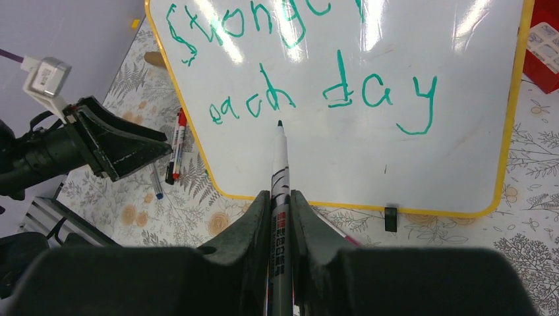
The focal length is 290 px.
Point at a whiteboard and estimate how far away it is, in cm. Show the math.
Pixel: (369, 165)
Edge pixels: (183, 108), (515, 108)
Size in the image = 515 − 183 = 332 px
True size ≈ 35.1 cm
Depth = focal length × true size ÷ size in the image = 290 × 35.1 ÷ 332 = 30.7 cm
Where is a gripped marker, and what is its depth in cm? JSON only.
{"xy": [279, 165], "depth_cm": 15.8}
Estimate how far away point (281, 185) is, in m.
0.145
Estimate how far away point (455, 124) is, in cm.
25.5
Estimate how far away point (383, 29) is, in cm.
23.9
